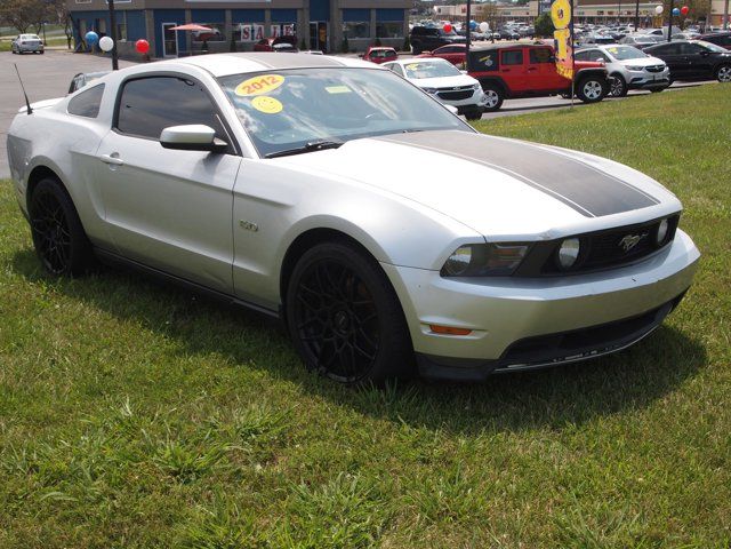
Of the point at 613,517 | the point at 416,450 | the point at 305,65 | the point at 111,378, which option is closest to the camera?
the point at 613,517

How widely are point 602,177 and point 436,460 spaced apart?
1609mm

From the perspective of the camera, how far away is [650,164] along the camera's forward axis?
31.1 ft

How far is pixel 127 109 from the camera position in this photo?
526cm

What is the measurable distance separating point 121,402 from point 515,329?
5.78 ft

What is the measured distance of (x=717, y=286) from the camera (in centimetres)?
513

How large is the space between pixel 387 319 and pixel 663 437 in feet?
3.86

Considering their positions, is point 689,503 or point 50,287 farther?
point 50,287

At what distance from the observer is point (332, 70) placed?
16.5ft

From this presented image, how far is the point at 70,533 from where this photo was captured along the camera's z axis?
2.92m

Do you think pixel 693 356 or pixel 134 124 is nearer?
pixel 693 356

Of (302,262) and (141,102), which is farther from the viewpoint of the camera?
(141,102)

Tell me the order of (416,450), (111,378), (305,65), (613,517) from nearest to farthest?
(613,517) < (416,450) < (111,378) < (305,65)

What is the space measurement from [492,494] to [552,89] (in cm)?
2278

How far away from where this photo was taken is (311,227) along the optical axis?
12.7 ft

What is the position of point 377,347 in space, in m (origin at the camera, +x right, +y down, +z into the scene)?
(0.05, 0.31, 3.72)

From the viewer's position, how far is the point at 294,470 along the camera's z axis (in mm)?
3256

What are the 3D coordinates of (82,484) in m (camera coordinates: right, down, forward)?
(-1.03, 0.76, 3.17)

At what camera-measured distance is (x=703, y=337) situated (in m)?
4.42

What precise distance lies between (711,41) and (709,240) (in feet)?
107

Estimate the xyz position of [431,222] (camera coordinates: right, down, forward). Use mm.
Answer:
(265, -209, 3506)

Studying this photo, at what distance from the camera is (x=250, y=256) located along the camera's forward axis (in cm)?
425

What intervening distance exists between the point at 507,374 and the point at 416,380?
42 cm
